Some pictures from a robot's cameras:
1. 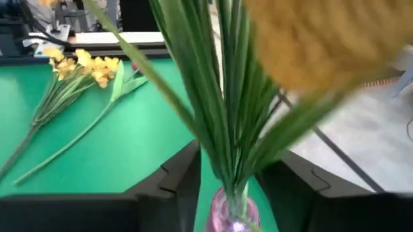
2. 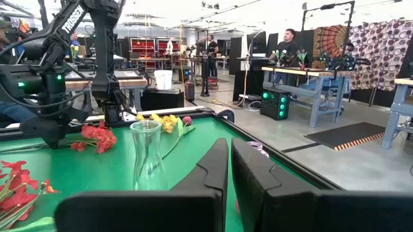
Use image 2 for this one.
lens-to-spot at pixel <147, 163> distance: 328 millimetres.
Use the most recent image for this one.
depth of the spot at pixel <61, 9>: 515 millimetres.
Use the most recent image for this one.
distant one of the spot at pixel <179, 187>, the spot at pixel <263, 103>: The spot at pixel <263, 103>.
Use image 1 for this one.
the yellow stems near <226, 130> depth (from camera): 89 millimetres.
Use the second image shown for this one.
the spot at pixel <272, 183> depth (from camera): 62 millimetres.
